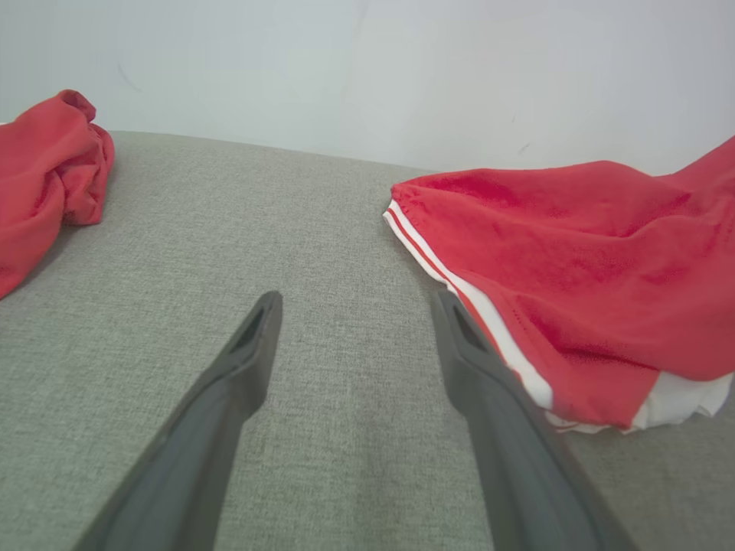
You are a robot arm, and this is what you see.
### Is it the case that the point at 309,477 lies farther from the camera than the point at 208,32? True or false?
False

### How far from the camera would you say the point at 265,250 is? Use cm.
23.7 centimeters

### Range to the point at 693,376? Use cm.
15.3 centimeters

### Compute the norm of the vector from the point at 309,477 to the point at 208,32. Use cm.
57.9 centimeters

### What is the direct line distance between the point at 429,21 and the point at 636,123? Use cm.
34.9 centimeters

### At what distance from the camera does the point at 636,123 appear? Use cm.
56.6 centimeters

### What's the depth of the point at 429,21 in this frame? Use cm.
49.6 centimeters

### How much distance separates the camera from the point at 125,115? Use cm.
54.9 centimeters

